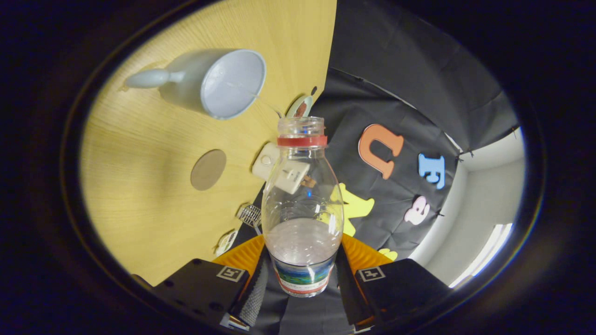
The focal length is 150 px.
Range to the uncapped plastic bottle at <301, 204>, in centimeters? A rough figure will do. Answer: 9 cm
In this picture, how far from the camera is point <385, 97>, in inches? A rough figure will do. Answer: 34 in
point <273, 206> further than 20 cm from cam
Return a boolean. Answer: false
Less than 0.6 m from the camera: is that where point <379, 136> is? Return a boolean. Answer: false
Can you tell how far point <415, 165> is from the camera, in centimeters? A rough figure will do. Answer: 91 cm
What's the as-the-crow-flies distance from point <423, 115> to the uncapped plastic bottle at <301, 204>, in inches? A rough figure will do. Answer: 53 in
